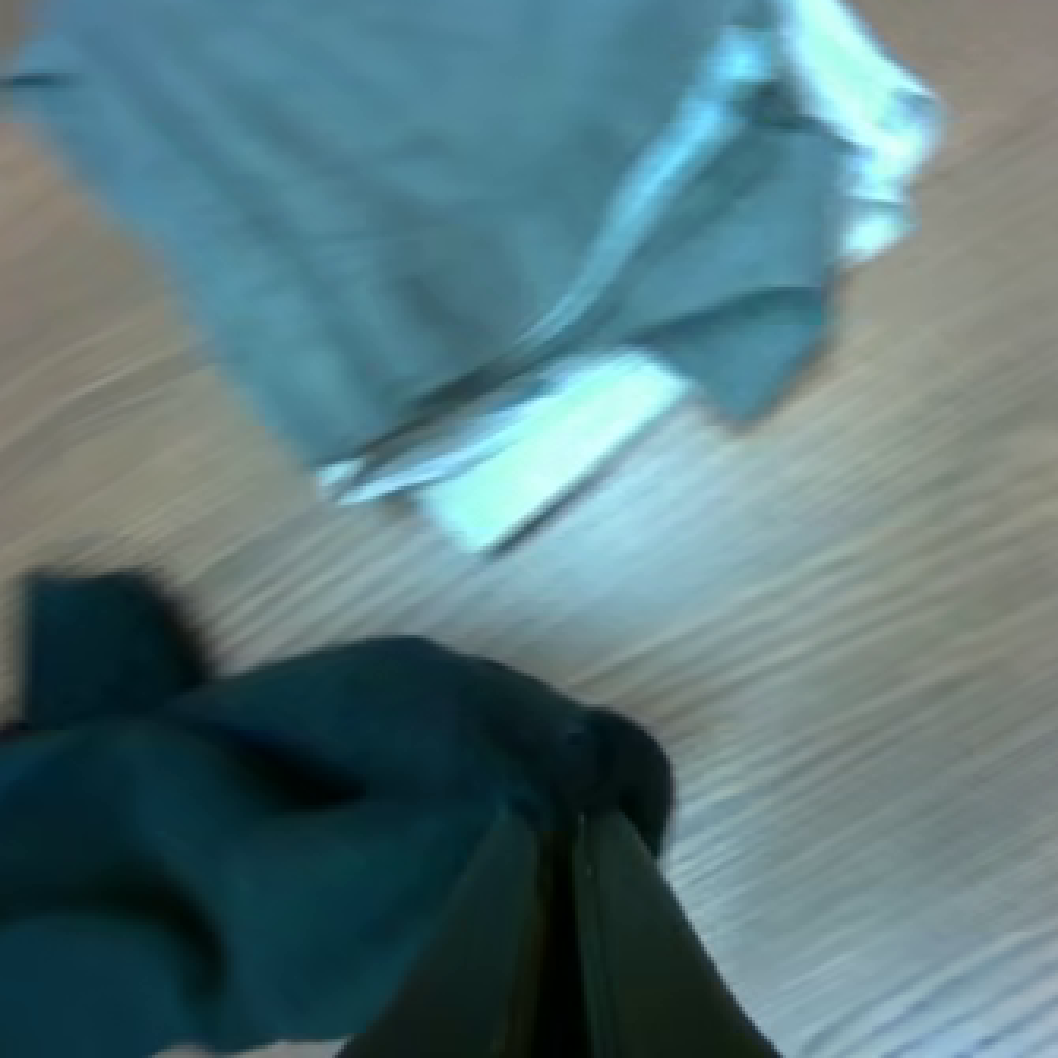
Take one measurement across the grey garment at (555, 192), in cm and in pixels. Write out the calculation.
Physical size ≈ 28.2 cm
Opposite edges: (99, 192), (838, 192)
Apparent size = 838 − 99 = 739 px
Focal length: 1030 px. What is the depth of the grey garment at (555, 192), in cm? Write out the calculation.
Depth = focal length × physical size ÷ apparent size = 1030 × 28.2 ÷ 739 = 39.3 cm
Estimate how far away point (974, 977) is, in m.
0.392
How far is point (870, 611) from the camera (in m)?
0.413
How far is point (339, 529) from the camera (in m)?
0.450
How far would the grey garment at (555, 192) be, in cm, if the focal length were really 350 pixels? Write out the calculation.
Depth = focal length × physical size ÷ apparent size = 350 × 28.2 ÷ 739 = 13.4 cm
